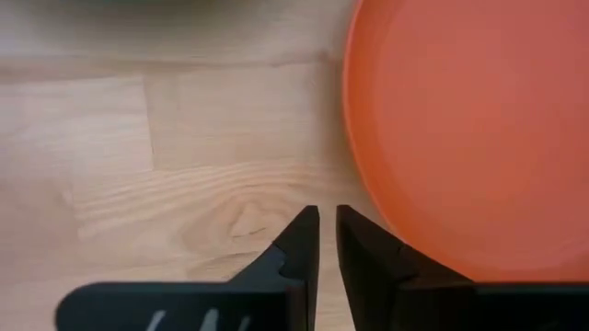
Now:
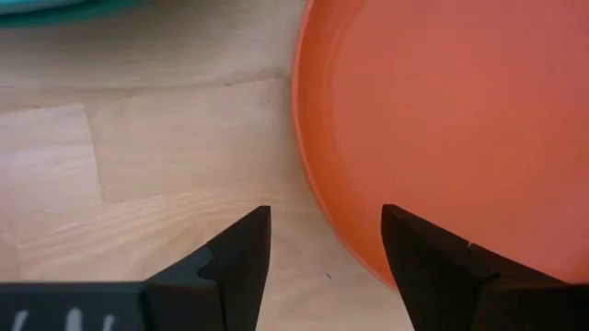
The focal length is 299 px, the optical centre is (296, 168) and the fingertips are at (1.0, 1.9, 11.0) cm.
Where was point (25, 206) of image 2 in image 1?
[82, 169]
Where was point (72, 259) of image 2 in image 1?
[122, 222]
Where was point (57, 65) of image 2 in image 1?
[119, 39]
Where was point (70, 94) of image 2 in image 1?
[129, 66]
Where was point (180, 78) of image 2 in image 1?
[231, 57]
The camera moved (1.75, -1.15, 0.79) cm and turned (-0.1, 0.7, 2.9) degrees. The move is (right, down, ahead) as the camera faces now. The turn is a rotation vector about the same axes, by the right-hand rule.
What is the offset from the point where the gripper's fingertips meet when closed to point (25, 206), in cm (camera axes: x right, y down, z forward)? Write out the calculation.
Match in image 1: (82, 169)
Lens distortion: small
Corrected for the turn = (82, 169) rotated by (0.1, -0.7, -2.9) degrees = (77, 179)
Disparity in x = 77 - 25 = 52 px
Pixels from centre = 77 - 296 = -219 px
Depth = (focal length · move right - pixels from centre · move ahead) / disparity = (299 · 1.75 - (-219) · 0.79) / 52 = (523.25 - (-173.01)) / 52 = 696.26 / 52 = 13.4 cm
Right of the camera ≈ -12.3 cm
Down from the camera ≈ 1.7 cm
From the fingertips = (right, down, depth) - fingertips = (-12.3, 1.7, 13.4) - (1.0, 1.9, 11.0) = (-13.3, -0.2, 2.4) cm
Between the fingers? no
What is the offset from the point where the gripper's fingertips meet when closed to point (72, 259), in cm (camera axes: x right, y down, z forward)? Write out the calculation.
Match in image 1: (122, 222)
Lens distortion: small
Corrected for the turn = (122, 222) rotated by (0.1, -0.7, -2.9) degrees = (120, 231)
Disparity in x = 120 - 72 = 48 px
Pixels from centre = 120 - 296 = -176 px
Depth = (focal length · move right - pixels from centre · move ahead) / disparity = (299 · 1.75 - (-176) · 0.79) / 48 = (523.25 - (-139.04)) / 48 = 662.29 / 48 = 13.8 cm
Right of the camera ≈ -10.5 cm
Down from the camera ≈ 4.3 cm
From the fingertips = (right, down, depth) - fingertips = (-10.5, 4.3, 13.8) - (1.0, 1.9, 11.0) = (-11.5, 2.4, 2.8) cm
Between the fingers? no
